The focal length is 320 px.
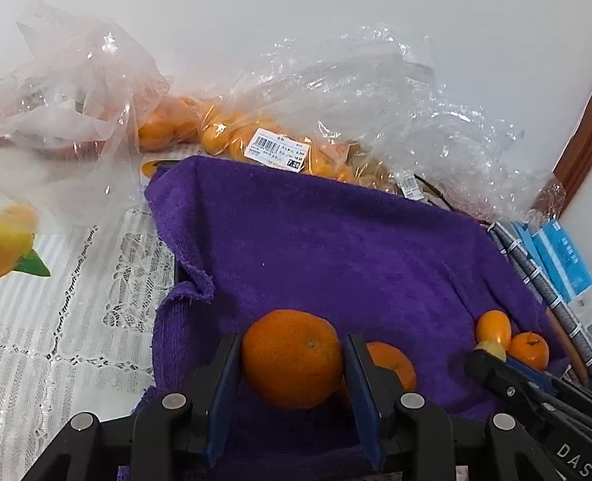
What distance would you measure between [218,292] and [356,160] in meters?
0.24

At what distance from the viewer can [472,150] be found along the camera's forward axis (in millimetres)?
425

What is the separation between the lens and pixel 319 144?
32.0 cm

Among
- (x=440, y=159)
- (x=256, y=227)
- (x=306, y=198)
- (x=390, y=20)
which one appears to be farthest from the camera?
(x=440, y=159)

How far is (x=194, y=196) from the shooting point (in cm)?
19.2

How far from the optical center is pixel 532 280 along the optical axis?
0.940ft

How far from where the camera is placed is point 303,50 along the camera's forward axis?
0.33 metres

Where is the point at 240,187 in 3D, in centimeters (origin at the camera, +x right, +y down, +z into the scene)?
(-4.1, -4.0, 23.0)

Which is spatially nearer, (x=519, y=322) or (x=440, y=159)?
(x=519, y=322)

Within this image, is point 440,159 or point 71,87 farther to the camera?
point 440,159

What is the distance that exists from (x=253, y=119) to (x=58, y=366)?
0.935 feet

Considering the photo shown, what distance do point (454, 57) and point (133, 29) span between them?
1.411 ft

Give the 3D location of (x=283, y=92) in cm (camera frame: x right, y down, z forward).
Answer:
(-1.4, -17.2, 33.6)

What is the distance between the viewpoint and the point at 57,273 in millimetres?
146

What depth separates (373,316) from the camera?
20.5 cm

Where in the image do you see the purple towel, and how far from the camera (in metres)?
(323,253), 0.238 metres

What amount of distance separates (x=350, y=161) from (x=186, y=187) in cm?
20.8

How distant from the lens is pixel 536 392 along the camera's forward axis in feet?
0.35
